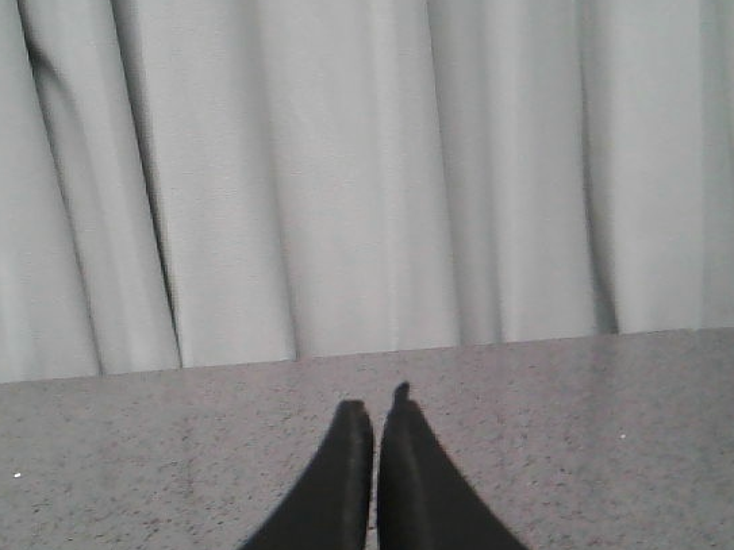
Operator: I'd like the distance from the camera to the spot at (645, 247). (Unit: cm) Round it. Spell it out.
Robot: Sixty-three centimetres.
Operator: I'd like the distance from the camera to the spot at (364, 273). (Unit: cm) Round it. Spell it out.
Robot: Sixty-four centimetres.
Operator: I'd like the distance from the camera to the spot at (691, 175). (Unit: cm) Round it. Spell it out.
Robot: Sixty-one centimetres.
